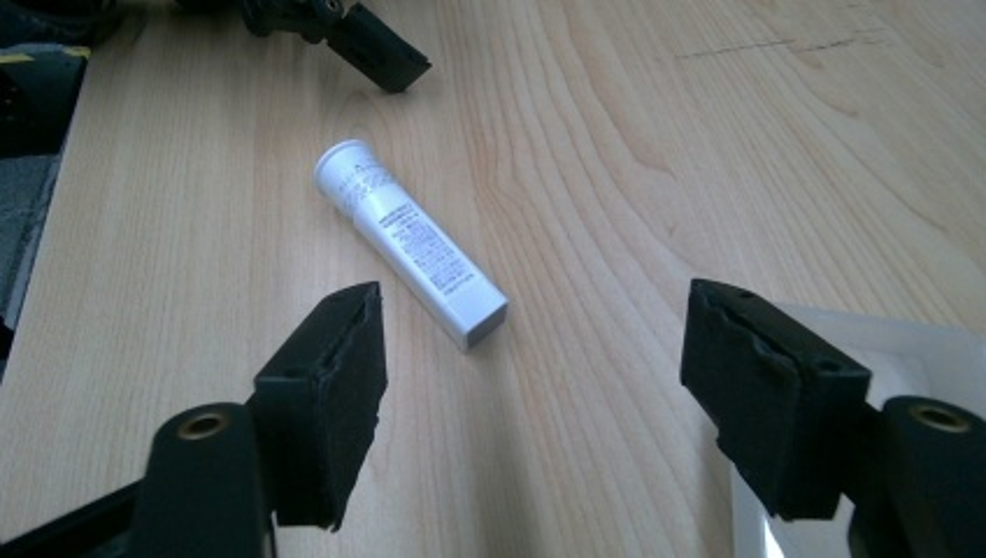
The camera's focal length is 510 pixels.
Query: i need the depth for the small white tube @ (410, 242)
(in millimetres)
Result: 173 mm from the camera.
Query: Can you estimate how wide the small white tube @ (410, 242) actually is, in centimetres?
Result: I'd put it at 2 cm.
